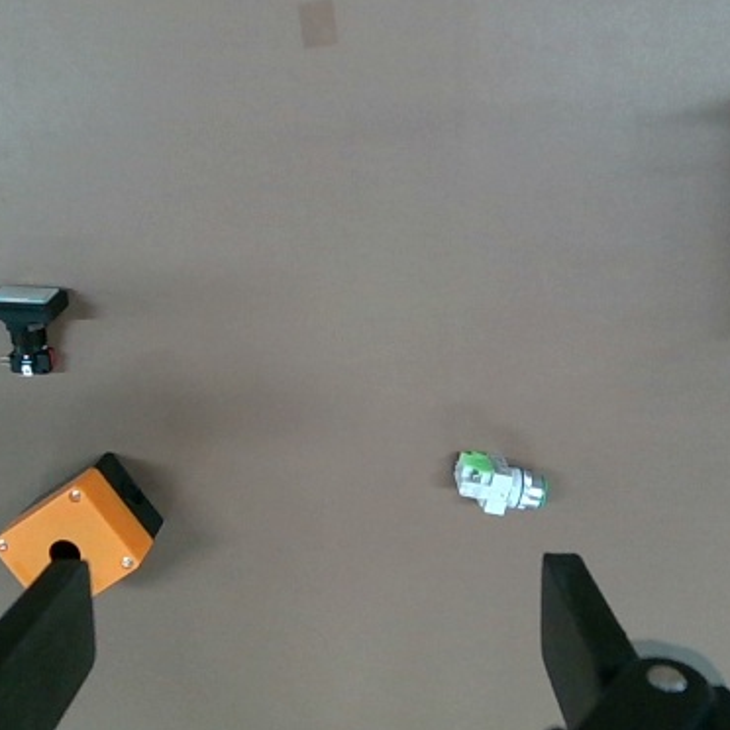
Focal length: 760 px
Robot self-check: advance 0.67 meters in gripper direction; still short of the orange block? No.
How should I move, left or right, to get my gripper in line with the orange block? Left.
